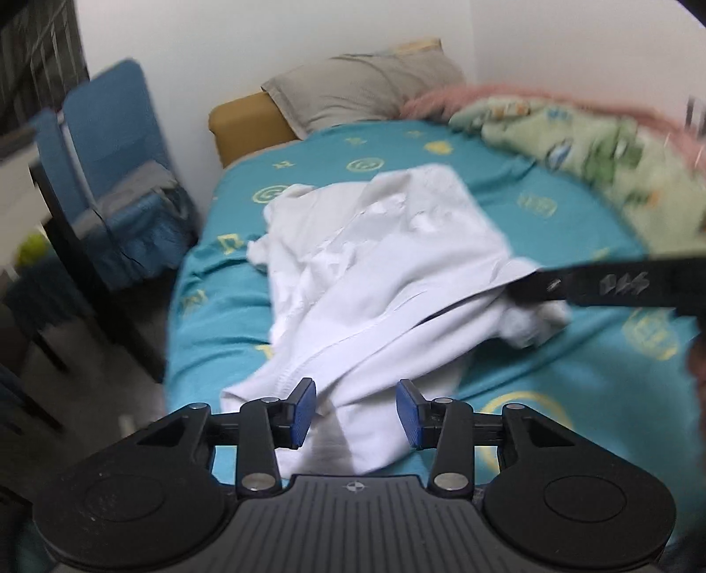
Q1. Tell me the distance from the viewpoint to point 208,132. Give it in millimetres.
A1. 993 millimetres.

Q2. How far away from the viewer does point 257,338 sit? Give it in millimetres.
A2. 316 millimetres.

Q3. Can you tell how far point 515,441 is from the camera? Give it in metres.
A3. 0.073 metres.

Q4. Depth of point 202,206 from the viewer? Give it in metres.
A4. 1.172 metres.

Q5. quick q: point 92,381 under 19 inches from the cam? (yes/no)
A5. No.

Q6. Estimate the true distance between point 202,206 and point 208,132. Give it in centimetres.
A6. 30.9 centimetres.

